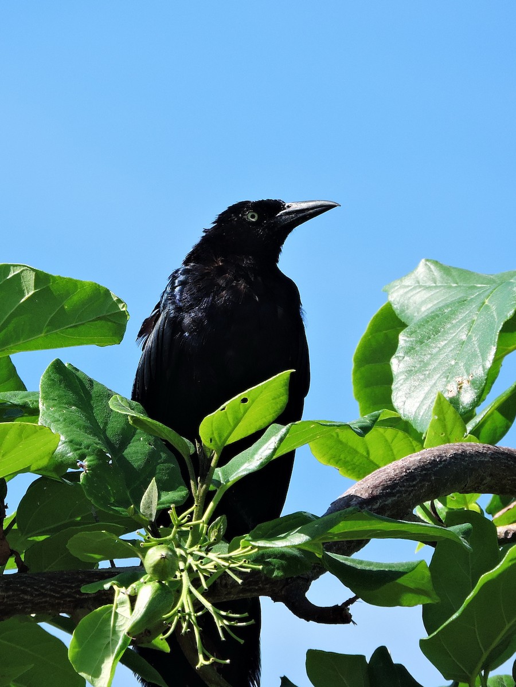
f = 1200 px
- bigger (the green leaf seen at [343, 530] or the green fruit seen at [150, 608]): the green leaf
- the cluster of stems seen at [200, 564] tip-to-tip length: 0.107 m
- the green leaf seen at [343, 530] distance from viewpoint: 0.599 m
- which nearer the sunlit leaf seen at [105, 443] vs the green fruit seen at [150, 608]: the green fruit
